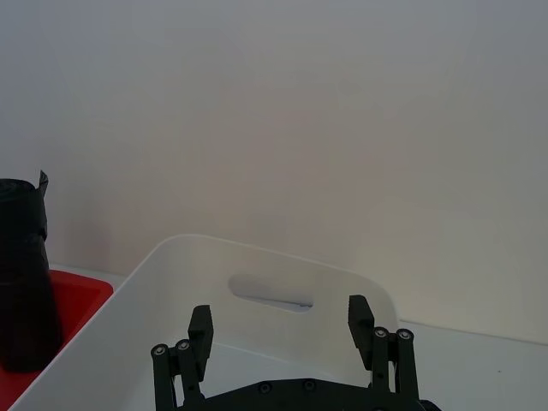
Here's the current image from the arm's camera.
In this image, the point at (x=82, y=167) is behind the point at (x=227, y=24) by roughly 7.4 centimetres.
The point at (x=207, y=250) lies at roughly 28.9 centimetres from the camera.
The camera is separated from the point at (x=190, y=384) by 11.5 centimetres.
